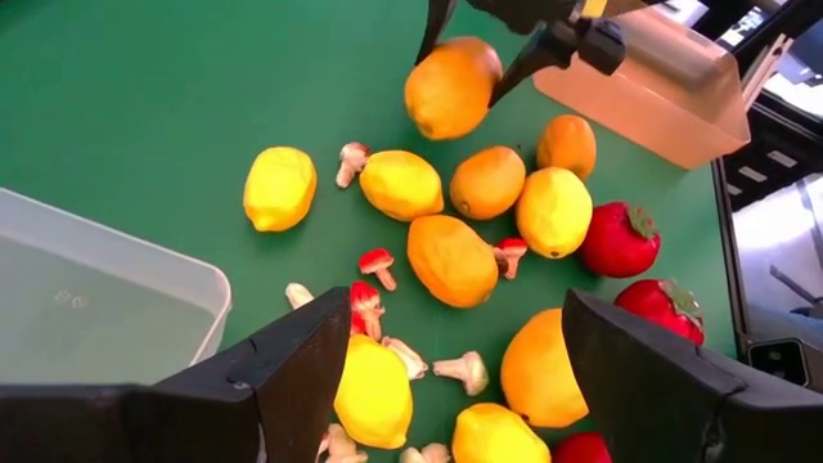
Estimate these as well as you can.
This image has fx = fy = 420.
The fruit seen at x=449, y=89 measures 9cm across.
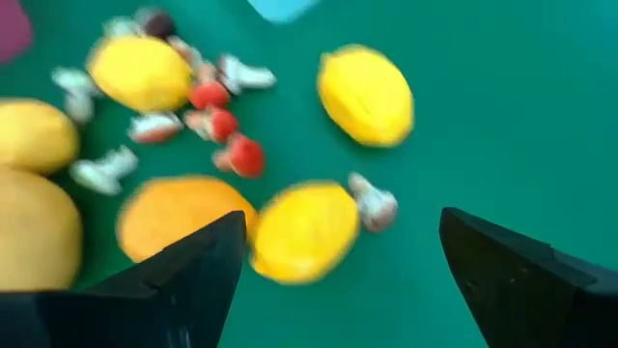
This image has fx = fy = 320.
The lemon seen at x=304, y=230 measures 6cm across.
